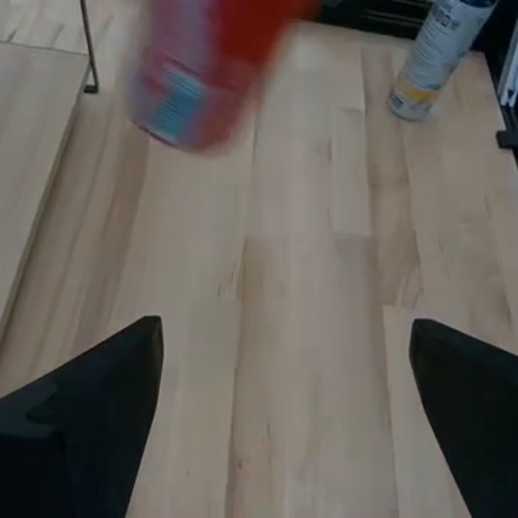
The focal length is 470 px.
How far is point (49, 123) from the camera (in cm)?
44.5
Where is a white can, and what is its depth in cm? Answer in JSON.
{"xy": [441, 26], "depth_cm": 48.7}
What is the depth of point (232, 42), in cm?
19.4
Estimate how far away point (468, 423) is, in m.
0.085
